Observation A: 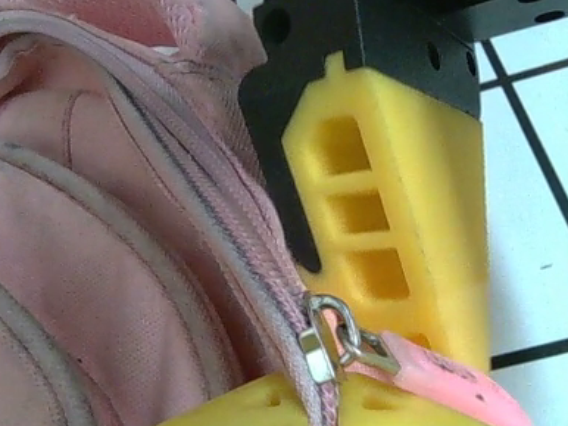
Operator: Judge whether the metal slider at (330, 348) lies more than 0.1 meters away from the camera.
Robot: No.
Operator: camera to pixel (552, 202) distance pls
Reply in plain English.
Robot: The estimated depth of pixel (552, 202) from the camera is 0.188 meters.
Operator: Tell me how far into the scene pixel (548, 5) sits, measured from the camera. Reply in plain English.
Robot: Pixel (548, 5) has a depth from the camera of 0.120 meters.
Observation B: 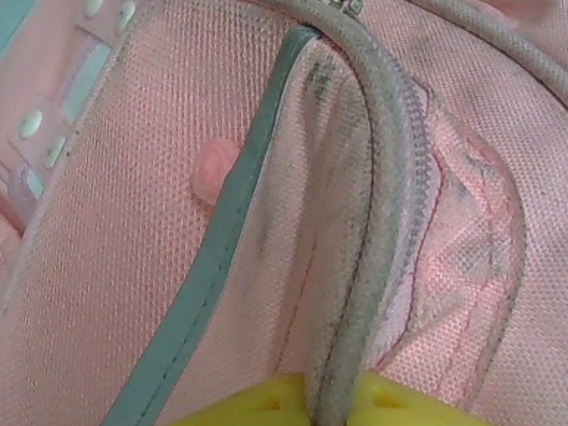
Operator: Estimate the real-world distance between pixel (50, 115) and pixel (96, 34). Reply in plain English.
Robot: Pixel (96, 34) lies at a distance from pixel (50, 115) of about 0.040 meters.
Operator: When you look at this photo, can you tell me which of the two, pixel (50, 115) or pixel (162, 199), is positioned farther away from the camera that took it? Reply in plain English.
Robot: When pixel (50, 115) and pixel (162, 199) are compared by camera distance, the farther is pixel (50, 115).
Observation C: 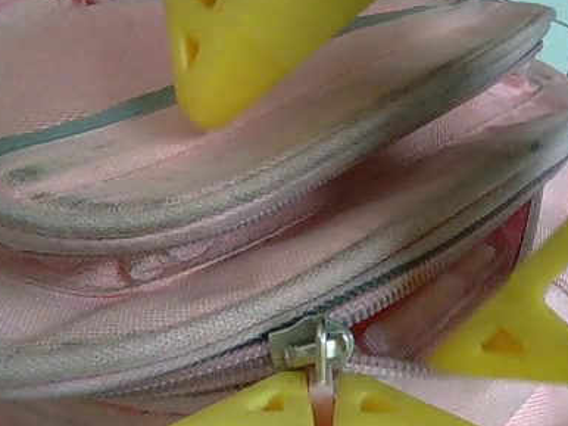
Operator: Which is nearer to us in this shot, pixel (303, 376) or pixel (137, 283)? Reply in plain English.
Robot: Looking at pixel (303, 376) and pixel (137, 283), what sits nearer the lens is pixel (303, 376).
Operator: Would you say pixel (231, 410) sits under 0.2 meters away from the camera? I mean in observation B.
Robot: Yes.
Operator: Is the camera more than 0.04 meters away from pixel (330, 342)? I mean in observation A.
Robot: Yes.
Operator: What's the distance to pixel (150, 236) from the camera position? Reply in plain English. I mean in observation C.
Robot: Pixel (150, 236) appears at a camera distance of 0.107 meters.
